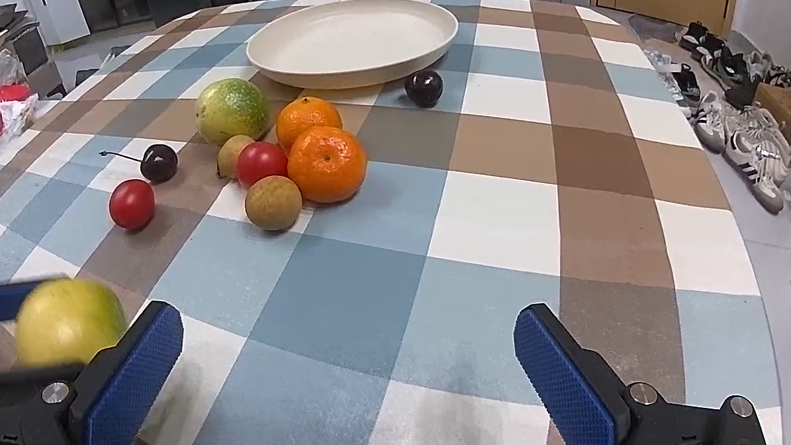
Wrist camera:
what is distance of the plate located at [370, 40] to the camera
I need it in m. 0.382 metres
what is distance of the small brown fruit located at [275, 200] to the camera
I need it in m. 0.197 metres
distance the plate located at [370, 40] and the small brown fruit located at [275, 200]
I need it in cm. 24.9 centimetres
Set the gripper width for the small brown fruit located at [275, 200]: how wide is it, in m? 0.029 metres
